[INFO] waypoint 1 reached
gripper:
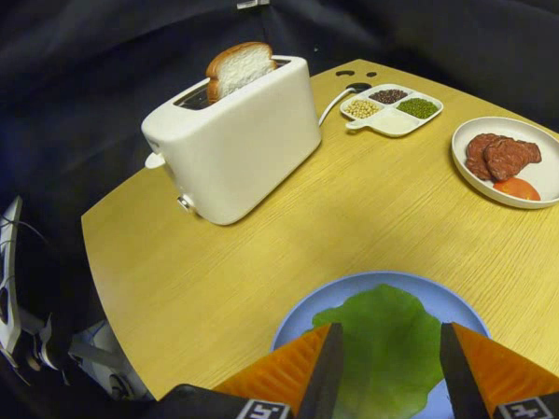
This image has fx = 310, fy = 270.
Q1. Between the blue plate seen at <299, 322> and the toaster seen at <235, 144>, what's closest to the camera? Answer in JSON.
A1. {"answer": "blue plate"}

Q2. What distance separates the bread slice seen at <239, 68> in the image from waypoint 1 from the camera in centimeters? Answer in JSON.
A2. {"answer_cm": 31.0}

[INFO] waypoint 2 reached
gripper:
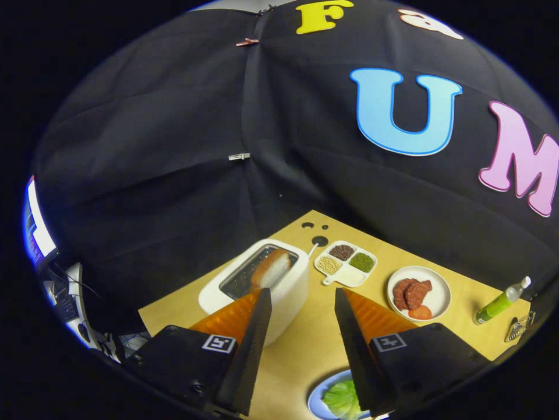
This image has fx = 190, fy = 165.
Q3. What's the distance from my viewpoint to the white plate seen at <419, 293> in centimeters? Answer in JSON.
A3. {"answer_cm": 33.9}

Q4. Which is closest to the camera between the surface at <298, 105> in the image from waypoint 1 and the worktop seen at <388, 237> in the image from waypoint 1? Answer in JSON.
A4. {"answer": "worktop seen at <388, 237> in the image from waypoint 1"}

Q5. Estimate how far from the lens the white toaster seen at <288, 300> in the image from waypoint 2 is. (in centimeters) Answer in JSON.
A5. {"answer_cm": 29.4}

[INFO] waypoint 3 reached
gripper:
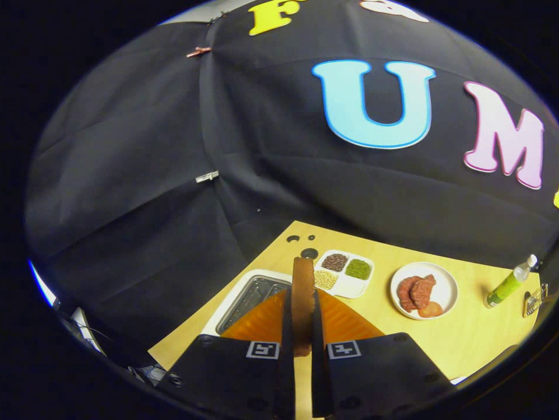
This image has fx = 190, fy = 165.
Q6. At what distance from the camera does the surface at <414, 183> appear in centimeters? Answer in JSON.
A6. {"answer_cm": 43.9}

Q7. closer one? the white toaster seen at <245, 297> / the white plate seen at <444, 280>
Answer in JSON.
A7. {"answer": "white toaster"}

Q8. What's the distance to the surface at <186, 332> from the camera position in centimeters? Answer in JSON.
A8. {"answer_cm": 34.3}

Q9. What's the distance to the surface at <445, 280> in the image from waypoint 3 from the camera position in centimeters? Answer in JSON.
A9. {"answer_cm": 33.4}

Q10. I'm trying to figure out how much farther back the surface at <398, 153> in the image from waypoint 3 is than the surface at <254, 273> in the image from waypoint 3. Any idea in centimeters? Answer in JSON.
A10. {"answer_cm": 9.7}

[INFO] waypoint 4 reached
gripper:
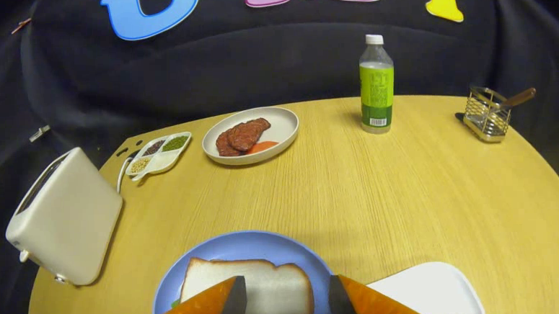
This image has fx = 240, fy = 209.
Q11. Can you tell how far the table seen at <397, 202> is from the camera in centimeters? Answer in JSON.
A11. {"answer_cm": 28.1}

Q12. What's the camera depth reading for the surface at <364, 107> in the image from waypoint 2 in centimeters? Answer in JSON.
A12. {"answer_cm": 47.0}

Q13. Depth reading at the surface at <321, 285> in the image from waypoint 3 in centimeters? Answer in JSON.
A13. {"answer_cm": 43.4}

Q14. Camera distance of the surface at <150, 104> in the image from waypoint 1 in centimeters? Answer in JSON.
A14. {"answer_cm": 79.4}

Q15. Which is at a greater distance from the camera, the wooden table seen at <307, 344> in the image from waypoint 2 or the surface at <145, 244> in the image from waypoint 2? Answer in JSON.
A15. {"answer": "surface at <145, 244> in the image from waypoint 2"}

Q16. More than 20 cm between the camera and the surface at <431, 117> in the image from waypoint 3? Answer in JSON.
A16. {"answer": true}

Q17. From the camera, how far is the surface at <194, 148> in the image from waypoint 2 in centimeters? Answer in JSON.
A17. {"answer_cm": 67.2}

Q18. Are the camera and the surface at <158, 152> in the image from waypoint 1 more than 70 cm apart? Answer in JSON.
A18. {"answer": false}

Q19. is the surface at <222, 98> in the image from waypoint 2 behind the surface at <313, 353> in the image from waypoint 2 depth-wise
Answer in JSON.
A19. {"answer": true}

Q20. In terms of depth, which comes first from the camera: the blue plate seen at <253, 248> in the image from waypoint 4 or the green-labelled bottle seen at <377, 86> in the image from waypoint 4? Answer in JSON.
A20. {"answer": "blue plate"}

